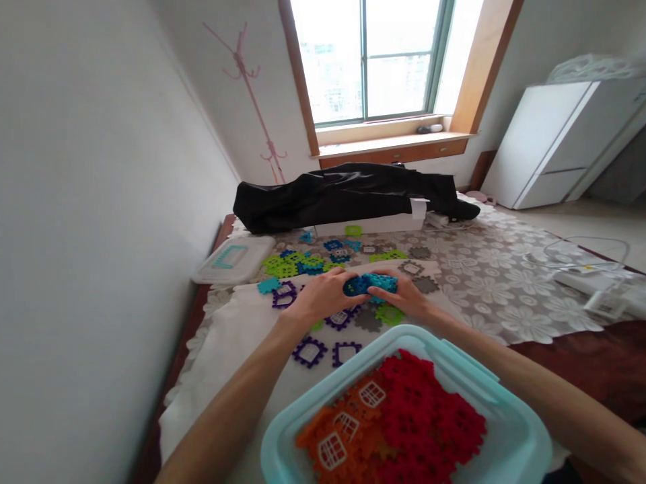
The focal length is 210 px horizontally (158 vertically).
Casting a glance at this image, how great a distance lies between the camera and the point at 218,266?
25.64 inches

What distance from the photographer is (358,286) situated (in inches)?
16.78

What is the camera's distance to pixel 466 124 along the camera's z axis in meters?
1.897

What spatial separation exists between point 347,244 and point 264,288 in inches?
11.48

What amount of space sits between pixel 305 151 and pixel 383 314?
67.18 inches

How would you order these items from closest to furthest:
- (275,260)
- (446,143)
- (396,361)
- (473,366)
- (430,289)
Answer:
(473,366)
(396,361)
(430,289)
(275,260)
(446,143)

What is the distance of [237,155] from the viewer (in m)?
1.477

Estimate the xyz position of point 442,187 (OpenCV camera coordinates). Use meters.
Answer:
(0.358, -0.214, 0.608)

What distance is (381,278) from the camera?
423mm

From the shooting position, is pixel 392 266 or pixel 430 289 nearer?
pixel 430 289

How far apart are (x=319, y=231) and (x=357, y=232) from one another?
0.128m

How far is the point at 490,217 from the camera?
705 mm

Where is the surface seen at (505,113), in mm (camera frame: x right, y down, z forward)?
(1628, -1521, 1758)

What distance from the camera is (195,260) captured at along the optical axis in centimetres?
68.1

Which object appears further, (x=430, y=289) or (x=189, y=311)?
(x=189, y=311)

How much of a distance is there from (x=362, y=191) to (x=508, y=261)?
44.9cm

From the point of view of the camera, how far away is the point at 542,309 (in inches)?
15.96

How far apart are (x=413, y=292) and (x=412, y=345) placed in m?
0.120

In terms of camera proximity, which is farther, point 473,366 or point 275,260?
point 275,260

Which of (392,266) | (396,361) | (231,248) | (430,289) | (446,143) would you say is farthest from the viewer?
(446,143)

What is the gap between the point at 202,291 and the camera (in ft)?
1.915

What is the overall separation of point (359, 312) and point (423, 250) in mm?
301

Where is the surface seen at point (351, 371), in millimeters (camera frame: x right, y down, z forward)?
(35, 212, 266)
